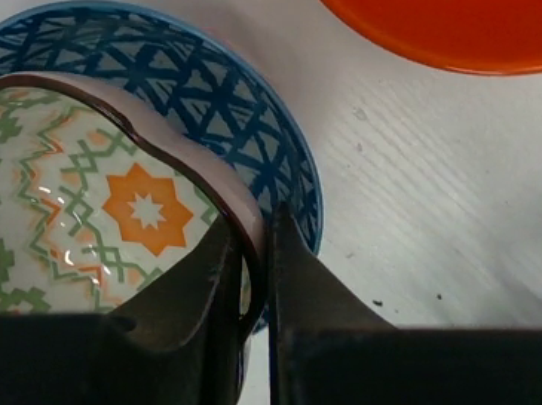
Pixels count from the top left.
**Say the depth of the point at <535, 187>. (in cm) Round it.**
~20cm

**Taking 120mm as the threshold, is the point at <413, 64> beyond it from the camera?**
yes

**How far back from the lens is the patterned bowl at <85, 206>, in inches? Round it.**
~7in

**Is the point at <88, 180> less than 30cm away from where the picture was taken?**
yes

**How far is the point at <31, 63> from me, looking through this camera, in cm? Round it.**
~16cm

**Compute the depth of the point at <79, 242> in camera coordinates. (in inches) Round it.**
~7in

